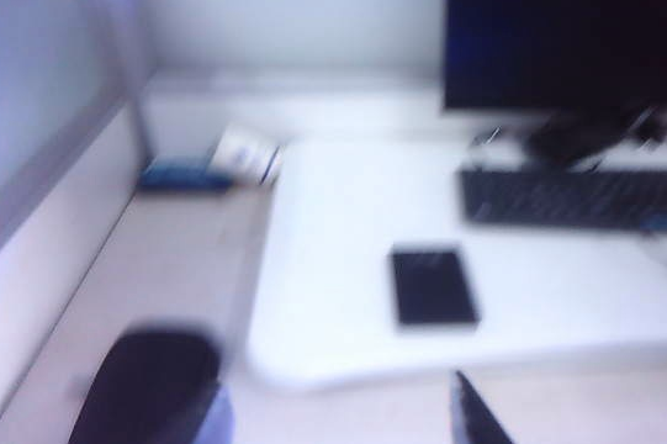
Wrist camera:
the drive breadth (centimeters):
7.9
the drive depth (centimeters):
57.6
